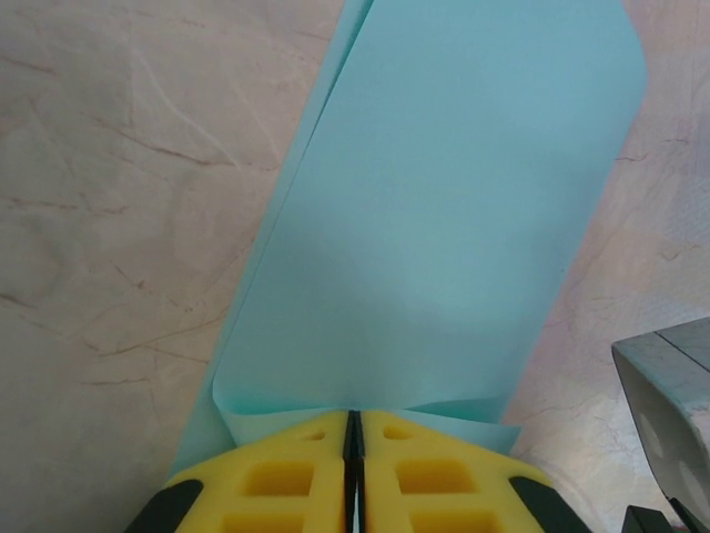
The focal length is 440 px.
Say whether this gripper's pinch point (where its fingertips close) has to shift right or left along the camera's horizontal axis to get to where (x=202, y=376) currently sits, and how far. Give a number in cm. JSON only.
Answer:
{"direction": "left", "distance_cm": 2.4}

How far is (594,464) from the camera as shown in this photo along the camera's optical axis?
0.202m

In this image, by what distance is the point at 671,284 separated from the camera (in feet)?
0.659

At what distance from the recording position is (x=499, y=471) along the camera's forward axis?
64mm

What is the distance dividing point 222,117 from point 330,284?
34mm

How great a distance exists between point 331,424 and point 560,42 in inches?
3.93

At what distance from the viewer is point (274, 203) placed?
6.9 centimetres

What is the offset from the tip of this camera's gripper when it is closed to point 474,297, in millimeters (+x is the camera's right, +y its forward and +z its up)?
(30, 15, 28)

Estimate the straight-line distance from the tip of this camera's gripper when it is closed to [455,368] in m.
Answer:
0.033

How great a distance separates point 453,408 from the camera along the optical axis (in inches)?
4.55

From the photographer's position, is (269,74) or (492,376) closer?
(269,74)

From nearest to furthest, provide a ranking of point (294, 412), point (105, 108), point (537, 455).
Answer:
point (105, 108) < point (294, 412) < point (537, 455)

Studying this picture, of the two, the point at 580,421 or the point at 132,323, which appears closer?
the point at 132,323

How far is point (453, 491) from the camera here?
70 millimetres

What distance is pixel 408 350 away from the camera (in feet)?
0.321

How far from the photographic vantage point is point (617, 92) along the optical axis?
0.124m

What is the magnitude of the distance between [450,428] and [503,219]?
0.186ft

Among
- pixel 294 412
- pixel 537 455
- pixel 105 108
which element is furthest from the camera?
pixel 537 455

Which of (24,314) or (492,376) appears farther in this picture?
(492,376)

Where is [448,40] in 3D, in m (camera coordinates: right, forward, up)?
(0.019, 0.081, 0.042)

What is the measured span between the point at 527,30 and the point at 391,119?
0.043 m

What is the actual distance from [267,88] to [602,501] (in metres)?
0.265

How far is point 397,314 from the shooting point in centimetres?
9.2

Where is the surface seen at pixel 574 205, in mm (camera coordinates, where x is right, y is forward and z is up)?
(65, 125, 18)

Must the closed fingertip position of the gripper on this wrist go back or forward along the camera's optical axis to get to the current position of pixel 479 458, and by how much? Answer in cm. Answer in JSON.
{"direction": "back", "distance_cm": 2.5}

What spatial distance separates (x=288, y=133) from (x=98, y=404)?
0.158ft

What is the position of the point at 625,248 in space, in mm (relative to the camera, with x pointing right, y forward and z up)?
(101, 157, 7)
